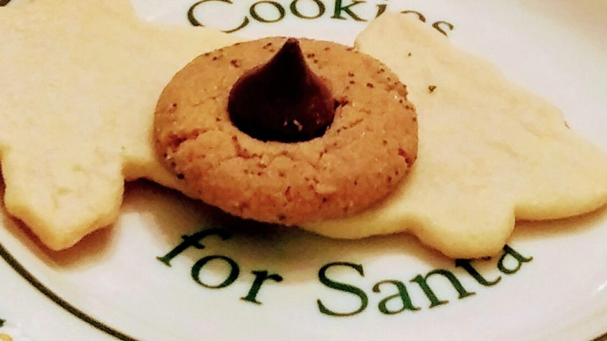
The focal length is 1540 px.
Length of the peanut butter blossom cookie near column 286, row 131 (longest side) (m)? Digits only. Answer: 0.056
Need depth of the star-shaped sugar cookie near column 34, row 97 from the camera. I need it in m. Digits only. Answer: 0.331
